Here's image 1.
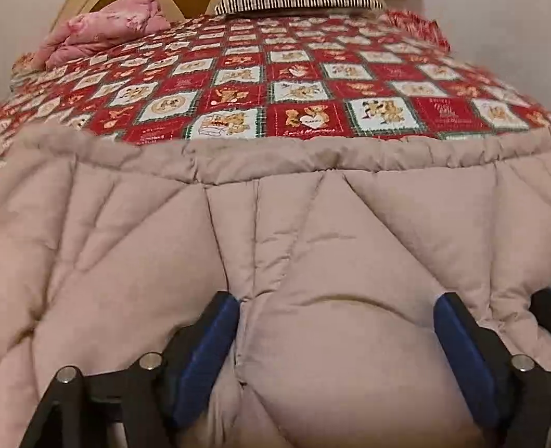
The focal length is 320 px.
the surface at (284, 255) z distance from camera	5.6 inches
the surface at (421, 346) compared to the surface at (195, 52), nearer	The surface at (421, 346)
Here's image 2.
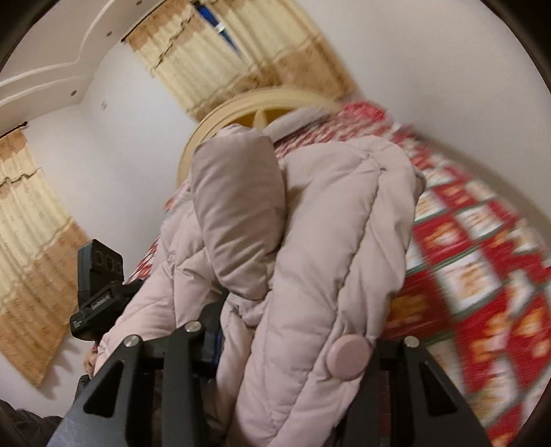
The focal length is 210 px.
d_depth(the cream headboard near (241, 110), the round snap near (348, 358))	58.3 inches
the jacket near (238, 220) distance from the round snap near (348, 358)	2.6 inches
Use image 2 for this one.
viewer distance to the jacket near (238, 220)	3.4 inches
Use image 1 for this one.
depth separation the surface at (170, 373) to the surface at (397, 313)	1.3 inches
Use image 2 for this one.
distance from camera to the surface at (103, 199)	64.3 inches
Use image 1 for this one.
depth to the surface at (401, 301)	4.4 inches
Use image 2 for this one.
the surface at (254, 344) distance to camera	2.9 inches
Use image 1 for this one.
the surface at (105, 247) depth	5.7 inches
